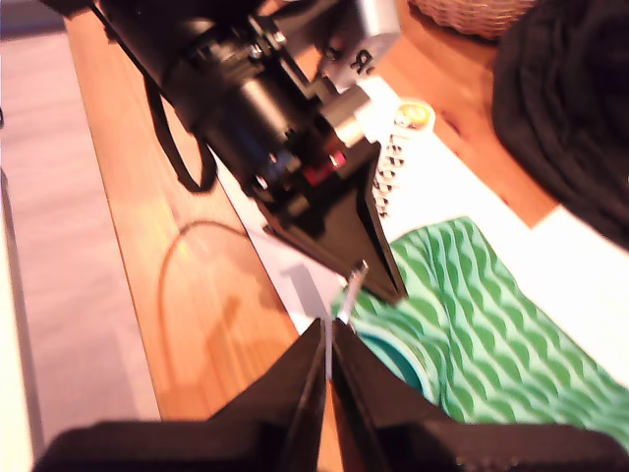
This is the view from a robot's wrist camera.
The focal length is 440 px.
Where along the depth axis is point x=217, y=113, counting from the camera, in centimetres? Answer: 19.8 centimetres
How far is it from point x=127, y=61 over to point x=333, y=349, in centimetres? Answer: 46.8 centimetres
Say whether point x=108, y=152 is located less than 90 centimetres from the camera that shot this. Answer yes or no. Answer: Yes
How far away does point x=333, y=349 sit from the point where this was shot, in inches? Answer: 4.4 inches
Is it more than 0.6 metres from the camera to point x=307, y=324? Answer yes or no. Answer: No
